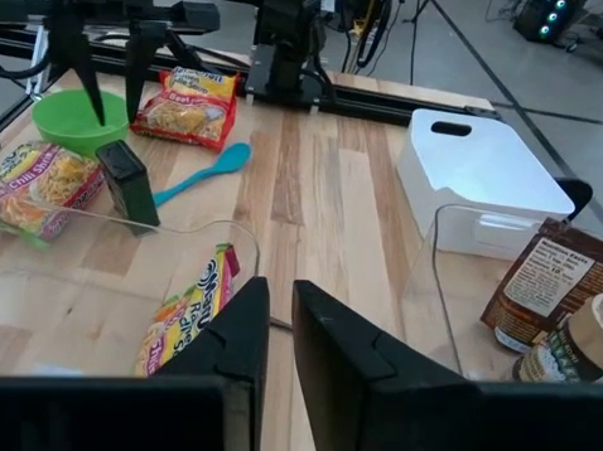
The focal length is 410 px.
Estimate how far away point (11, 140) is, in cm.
52.3
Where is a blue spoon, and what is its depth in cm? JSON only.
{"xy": [234, 159], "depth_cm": 53.8}
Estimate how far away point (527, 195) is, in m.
0.493
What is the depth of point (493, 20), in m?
4.786
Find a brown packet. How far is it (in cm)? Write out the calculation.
Pixel: (569, 267)
Opposite edges: (518, 351), (600, 241)
Size in the image = √((600 − 518)² + (351 − 241)²) = 137 px
Actual size ≈ 11.9 cm
Depth = focal length × actual size / size in the image = 410 × 11.9 / 137 = 35.6 cm
